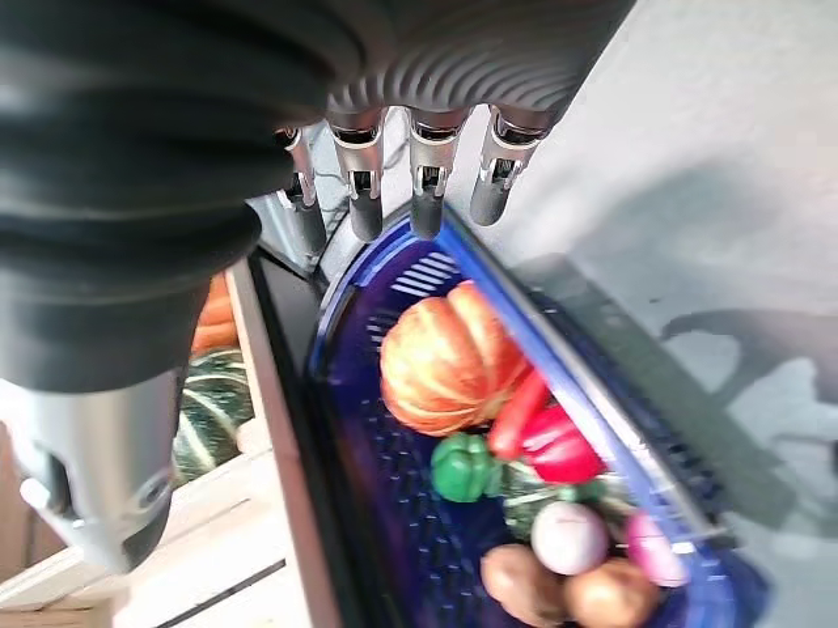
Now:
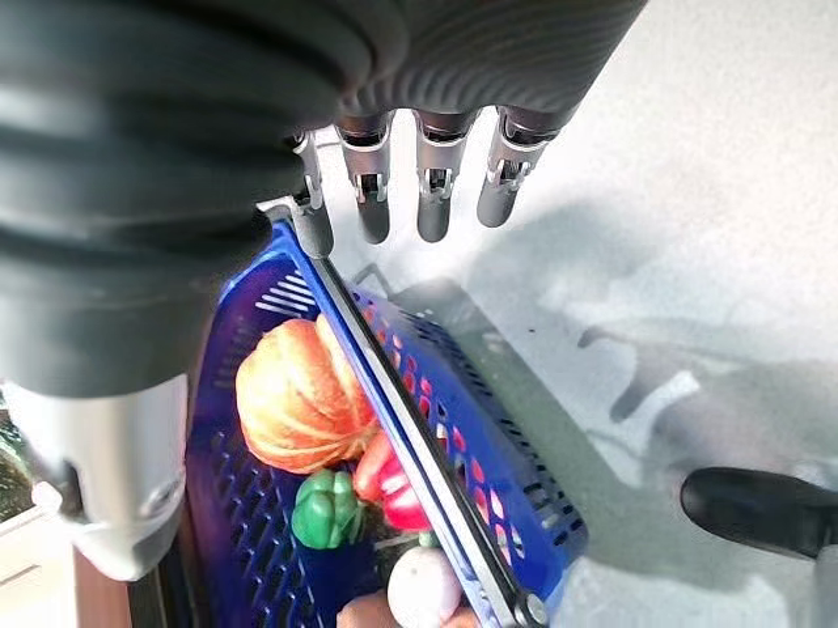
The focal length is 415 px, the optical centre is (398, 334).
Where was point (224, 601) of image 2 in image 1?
[390, 538]
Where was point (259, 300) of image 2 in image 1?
[395, 282]
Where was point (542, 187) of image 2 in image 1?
[662, 152]
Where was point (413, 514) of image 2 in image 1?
[563, 467]
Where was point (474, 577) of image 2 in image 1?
[662, 502]
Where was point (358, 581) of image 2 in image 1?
[494, 533]
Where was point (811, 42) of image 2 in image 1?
out of view
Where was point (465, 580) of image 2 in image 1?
[651, 506]
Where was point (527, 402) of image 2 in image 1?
[652, 372]
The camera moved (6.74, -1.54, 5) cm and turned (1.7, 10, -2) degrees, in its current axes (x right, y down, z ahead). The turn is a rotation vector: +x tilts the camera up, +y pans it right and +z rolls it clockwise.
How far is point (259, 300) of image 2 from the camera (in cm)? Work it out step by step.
Match in image 1: (395, 282)
Lens distortion: small
Without the rotation = (395, 282) rotated by (-1.7, -10, 2) degrees = (324, 292)
Disparity in x = 324 - 259 = 65 px
Pixels from centre = 324 - 398 = -74 px
Depth = (focal length * move right - pixels from centre * move ahead) / disparity = (415 * 6.74 - (-74) * 5) / 65 = (2797.1 - (-370)) / 65 = 3167.1 / 65 = 48.7 cm
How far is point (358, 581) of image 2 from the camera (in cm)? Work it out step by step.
Match in image 1: (494, 533)
Lens distortion: small
Without the rotation = (494, 533) rotated by (-1.7, -10, 2) degrees = (414, 545)
Disparity in x = 414 - 358 = 56 px
Pixels from centre = 414 - 398 = 16 px
Depth = (focal length * move right - pixels from centre * move ahead) / disparity = (415 * 6.74 - 16 * 5) / 56 = (2797.1 - 80) / 56 = 2717.1 / 56 = 48.5 cm
